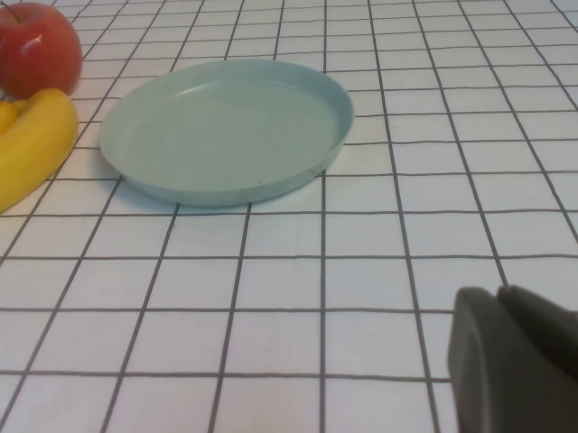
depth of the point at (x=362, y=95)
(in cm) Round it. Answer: 46cm
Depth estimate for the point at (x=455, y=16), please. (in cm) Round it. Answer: 57cm
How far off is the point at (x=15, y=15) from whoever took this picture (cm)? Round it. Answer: 43cm
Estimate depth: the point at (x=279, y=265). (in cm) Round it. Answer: 31cm
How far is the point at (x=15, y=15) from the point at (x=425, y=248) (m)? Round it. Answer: 0.36m
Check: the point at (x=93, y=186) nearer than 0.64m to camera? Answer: yes
